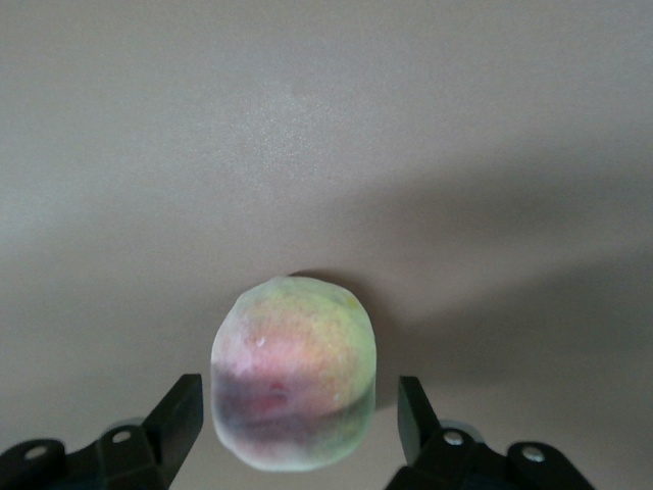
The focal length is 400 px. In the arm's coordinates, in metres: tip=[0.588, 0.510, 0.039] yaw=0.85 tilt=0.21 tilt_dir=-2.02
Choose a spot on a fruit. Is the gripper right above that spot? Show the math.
Fruit: pixel (294, 388)
Where the gripper would land: (303, 390)
Gap right in the image ≈ 0.003 m
Gap up in the image ≈ 0.012 m
Image right, in the arm's axes = (cos(yaw), sin(yaw)) = (cos(0.85), sin(0.85)) = (0.660, 0.751)
Image up, in the arm's axes = (-sin(yaw), cos(yaw)) = (-0.751, 0.660)
Move = gap right × image right + gap up × image up = 0.003 × (0.660, 0.751) + 0.012 × (-0.751, 0.660) = (-0.007, 0.010) m
Goal = tip + move = (0.588, 0.510) + (-0.007, 0.010) = (0.581, 0.520) m
Distance to move = √((-0.007)² + 0.010²) = 0.012 m
Lined up (within 0.02 m)? 0.012 < 0.02, so yes
